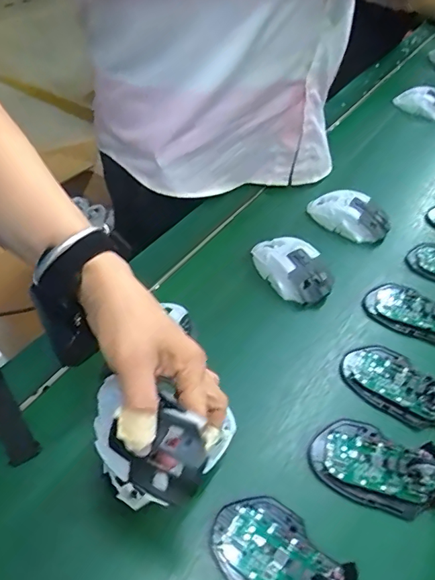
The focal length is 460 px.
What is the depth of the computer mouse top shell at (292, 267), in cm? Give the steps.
Endpoints: (266, 240), (324, 300)
Real size ≈ 10.3 cm
Size in the image = sqrt((324 - 266)^2 + (300 - 240)^2) = 83 px
Distance = focal length * real size / size in the image = 460 * 10.3 / 83 = 57.1 cm
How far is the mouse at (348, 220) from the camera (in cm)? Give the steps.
Endpoints: (310, 202), (385, 237)
Real size ≈ 11.7 cm
Size in the image = sqrt((385 - 310)^2 + (237 - 202)^2) = 83 px
Distance = focal length * real size / size in the image = 460 * 11.7 / 83 = 64.8 cm
